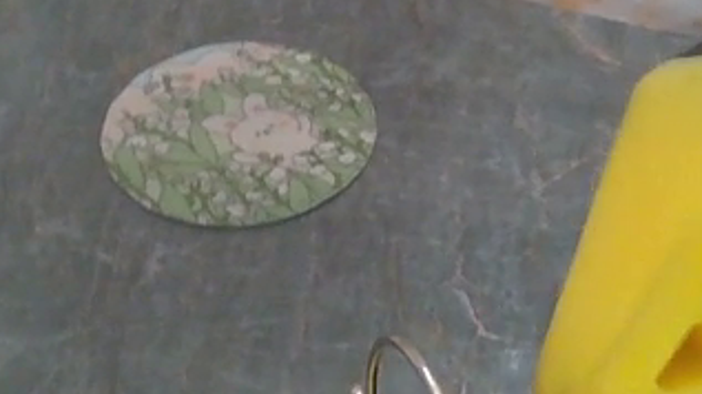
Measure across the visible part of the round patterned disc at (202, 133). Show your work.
Real span ≈ 18.0 cm
Opposite edges: (100, 133), (375, 133)
Span in the image = 375 - 100 = 275 px
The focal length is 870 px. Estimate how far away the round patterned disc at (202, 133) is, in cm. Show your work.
Depth = focal length · real span / span in the image = 870 · 18.0 / 275 = 56.9 cm
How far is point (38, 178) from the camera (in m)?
0.54
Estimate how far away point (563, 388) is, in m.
0.07
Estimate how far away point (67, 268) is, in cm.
49.2
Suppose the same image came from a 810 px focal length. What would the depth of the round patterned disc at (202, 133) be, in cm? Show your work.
Depth = focal length · real span / span in the image = 810 · 18.0 / 275 = 53.0 cm
